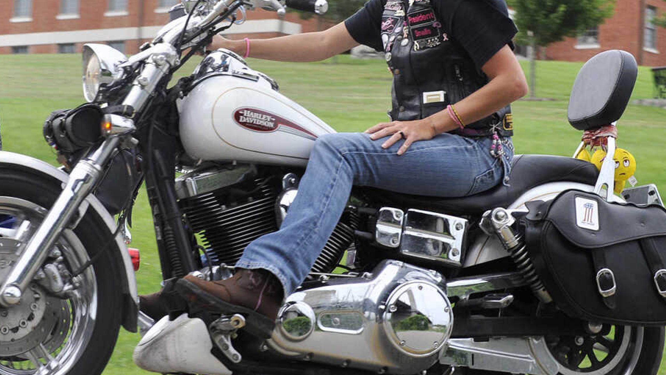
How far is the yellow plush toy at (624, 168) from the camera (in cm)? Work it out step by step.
Opposite edges: (620, 148), (620, 193)
Actual span: about 20.7 cm
Span in the image = 193 - 148 = 45 px
Focal length: about 1320 px
Depth = focal length * actual span / span in the image = 1320 * 20.7 / 45 = 607.2 cm
